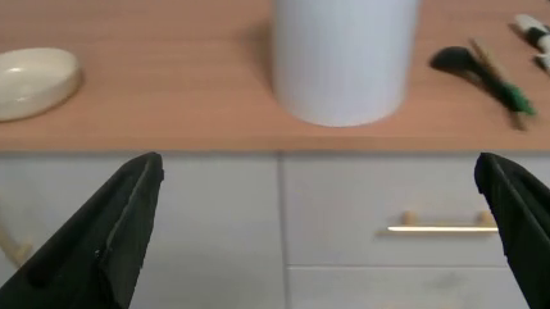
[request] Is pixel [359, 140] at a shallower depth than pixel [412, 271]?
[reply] Yes
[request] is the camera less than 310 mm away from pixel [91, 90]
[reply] No
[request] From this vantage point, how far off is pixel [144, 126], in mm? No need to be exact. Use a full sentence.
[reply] The range from the camera to pixel [144, 126] is 443 mm.
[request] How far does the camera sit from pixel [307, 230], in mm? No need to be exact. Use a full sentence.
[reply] From where the picture was taken, pixel [307, 230] is about 525 mm away.
